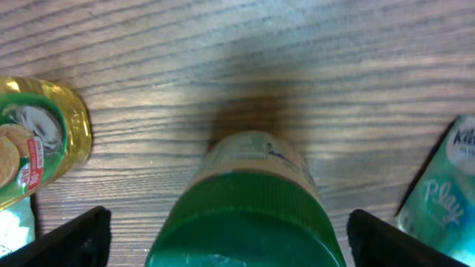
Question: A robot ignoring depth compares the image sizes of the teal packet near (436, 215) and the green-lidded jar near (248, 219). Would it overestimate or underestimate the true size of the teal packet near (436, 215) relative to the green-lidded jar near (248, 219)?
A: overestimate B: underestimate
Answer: B

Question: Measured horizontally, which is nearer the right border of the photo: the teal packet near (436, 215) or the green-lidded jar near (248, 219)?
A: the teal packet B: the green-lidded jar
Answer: A

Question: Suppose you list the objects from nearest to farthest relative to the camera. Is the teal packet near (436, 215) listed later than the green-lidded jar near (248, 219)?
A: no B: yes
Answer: B

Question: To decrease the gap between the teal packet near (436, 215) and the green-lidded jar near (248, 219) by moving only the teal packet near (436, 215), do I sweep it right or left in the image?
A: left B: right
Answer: A

